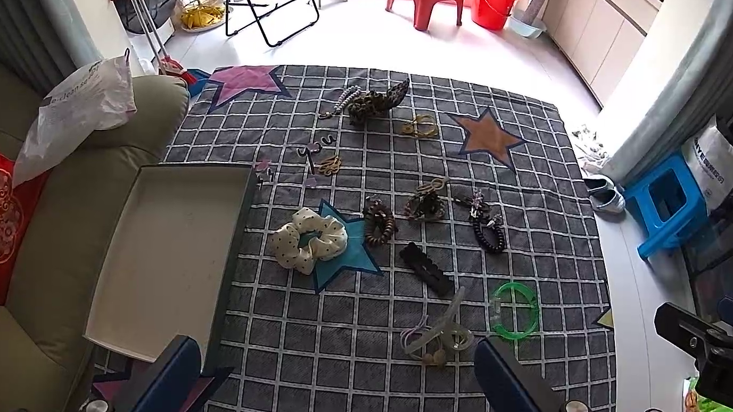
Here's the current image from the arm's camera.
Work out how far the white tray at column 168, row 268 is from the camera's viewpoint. 42.4 centimetres
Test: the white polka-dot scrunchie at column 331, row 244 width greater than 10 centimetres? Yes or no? no
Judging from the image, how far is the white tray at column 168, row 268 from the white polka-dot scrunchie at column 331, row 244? 23.5 centimetres
